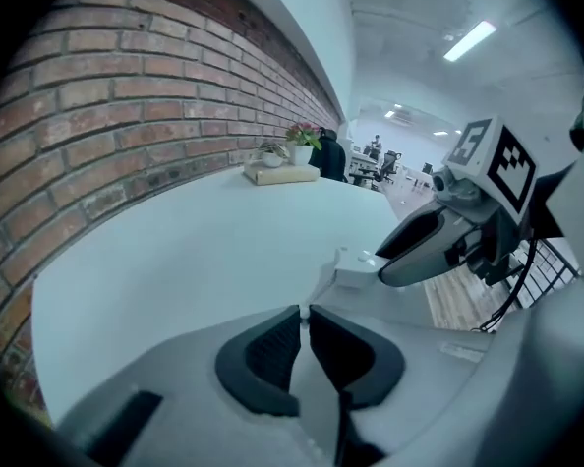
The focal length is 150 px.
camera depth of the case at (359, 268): 14 cm
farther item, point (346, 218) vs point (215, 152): Point (215, 152)
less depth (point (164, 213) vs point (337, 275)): Point (337, 275)
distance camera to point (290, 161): 48 cm
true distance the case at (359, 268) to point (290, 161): 44 cm
